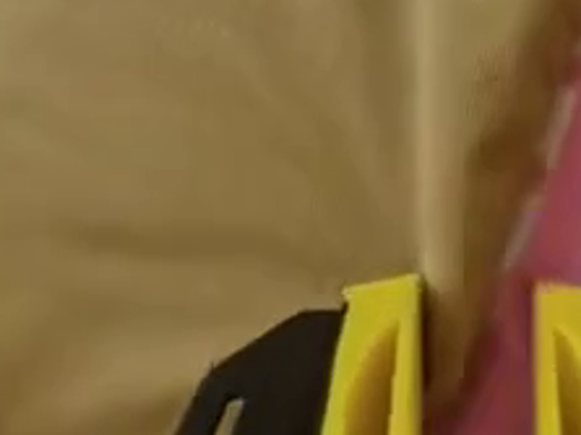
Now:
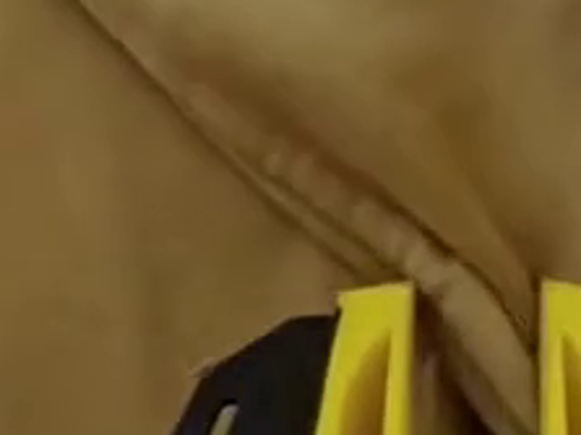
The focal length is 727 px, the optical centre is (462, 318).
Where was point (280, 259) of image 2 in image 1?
out of view
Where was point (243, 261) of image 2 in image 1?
out of view
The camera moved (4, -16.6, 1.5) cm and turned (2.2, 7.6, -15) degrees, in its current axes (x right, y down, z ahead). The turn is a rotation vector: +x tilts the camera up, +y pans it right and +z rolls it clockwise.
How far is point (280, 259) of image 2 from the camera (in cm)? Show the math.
Same point in image 1: out of view, so can't triangulate
Depth by eye ~ 17.1 cm
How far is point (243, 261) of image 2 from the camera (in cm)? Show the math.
Same point in image 1: out of view, so can't triangulate
Depth by eye ~ 17.2 cm
